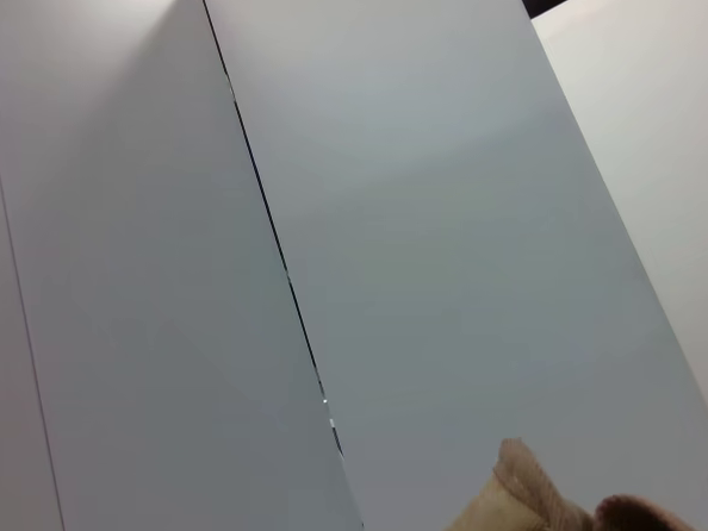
If you measured from the camera, would the surface at <674, 324> or the surface at <218, 157> be closer? Tell me briefly. Answer: The surface at <218, 157> is nearer the lens.
From the camera, how far is the surface at <358, 288>? Tell me briefly. Answer: 0.96m or so.
quick check: the surface at <219, 444> or the surface at <293, 389> closer to cam? Tell me briefly. Answer: Should be the surface at <219, 444>.
what depth is the surface at <118, 437> at
Tell me briefly. Answer: Close to 0.62m.
